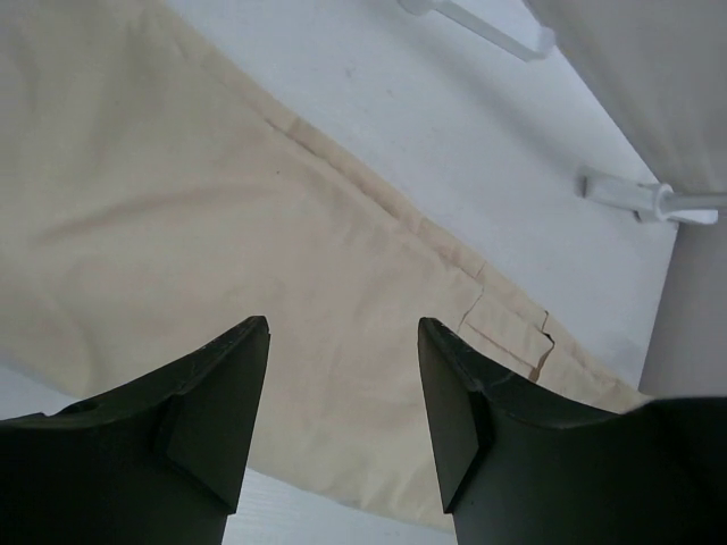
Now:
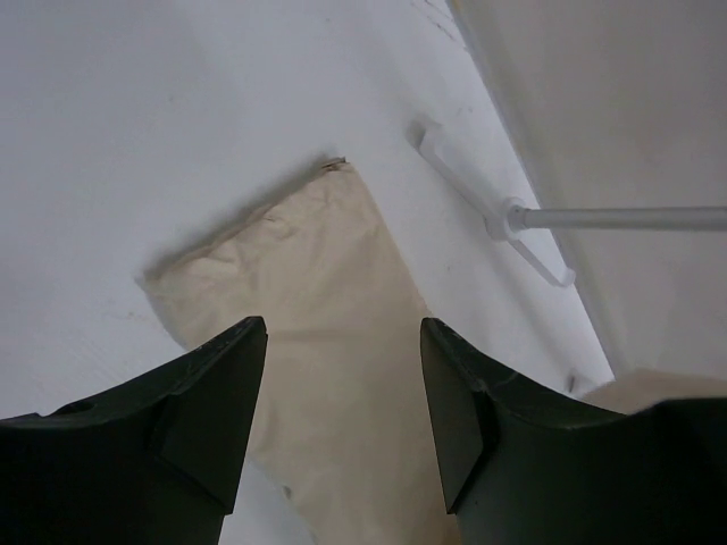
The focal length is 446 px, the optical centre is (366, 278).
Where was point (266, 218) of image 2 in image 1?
out of view
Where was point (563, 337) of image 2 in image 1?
[558, 131]
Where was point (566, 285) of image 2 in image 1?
[543, 56]
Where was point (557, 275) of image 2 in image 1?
[525, 44]
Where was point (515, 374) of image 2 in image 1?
on the gripper
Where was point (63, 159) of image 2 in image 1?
out of view
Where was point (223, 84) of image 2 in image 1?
out of view
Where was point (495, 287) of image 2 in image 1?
[433, 85]
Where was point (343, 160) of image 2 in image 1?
out of view
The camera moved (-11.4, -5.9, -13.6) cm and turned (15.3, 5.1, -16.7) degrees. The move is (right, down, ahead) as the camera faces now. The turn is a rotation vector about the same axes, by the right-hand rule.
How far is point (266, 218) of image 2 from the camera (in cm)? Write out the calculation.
In image 1: out of view, so can't triangulate
Depth by eye ~ 38.4 cm
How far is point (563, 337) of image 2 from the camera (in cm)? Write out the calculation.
In image 1: (558, 131)
Lens distortion: small
With the camera's turn undone = (558, 131) rotated by (-15.3, -5.1, 16.7) degrees = (522, 307)
Disparity in x = 522 - 563 = -41 px
Pixels from centre = 522 - 366 = 156 px
Depth = (focal length * move right - pixels from centre * move ahead) / disparity = (446 * (-11.4) - 156 * (-13.6)) / (-41) = (-5084.4 - (-2121.6)) / (-41) = -2962.8 / (-41) = 72.3 cm
